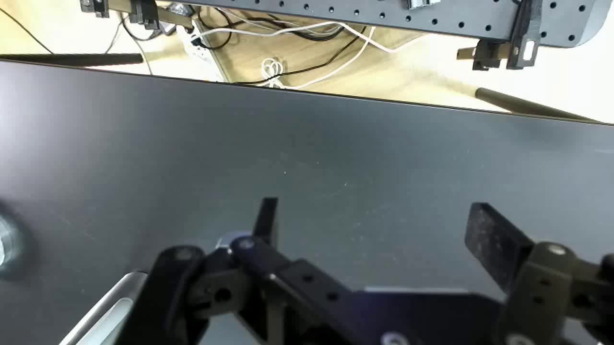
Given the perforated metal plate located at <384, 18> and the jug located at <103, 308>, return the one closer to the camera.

The perforated metal plate.

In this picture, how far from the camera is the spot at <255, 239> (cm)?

11.9 cm, roughly.

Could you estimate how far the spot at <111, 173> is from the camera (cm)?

Roughly 61.8 cm from the viewpoint.

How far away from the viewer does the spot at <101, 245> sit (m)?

About 0.671 m.

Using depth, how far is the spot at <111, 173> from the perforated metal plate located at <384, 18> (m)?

Roughly 0.514 m in a straight line.

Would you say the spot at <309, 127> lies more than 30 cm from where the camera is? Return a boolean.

true

